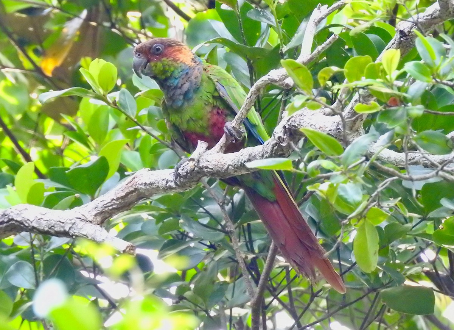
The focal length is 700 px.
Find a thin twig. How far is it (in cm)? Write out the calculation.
Position in the image: (233, 239)
Edge pixels: (204, 180), (252, 298)
Span in pixels = √((252 − 204)² + (298 − 180)²) = 127 px
Real span ≈ 10.6 cm
Distance from the camera = focal length × real span ÷ span in pixels = 700 × 10.6 ÷ 127 = 58.4 cm
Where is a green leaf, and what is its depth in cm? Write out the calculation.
Position in the image: (243, 48)
Edge pixels: (204, 41), (269, 56)
Span in pixels = √((269 − 204)² + (56 − 41)²) = 67 px
Real span ≈ 5.6 cm
Distance from the camera = focal length × real span ÷ span in pixels = 700 × 5.6 ÷ 67 = 58.5 cm
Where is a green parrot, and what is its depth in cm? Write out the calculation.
Position in the image: (209, 121)
Edge pixels: (153, 39), (342, 292)
Span in pixels = √((342 − 153)² + (292 − 39)²) = 316 px
Real span ≈ 29.8 cm
Distance from the camera = focal length × real span ÷ span in pixels = 700 × 29.8 ÷ 316 = 66.0 cm
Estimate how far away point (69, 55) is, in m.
0.853
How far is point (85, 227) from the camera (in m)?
0.543
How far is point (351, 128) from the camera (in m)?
0.491
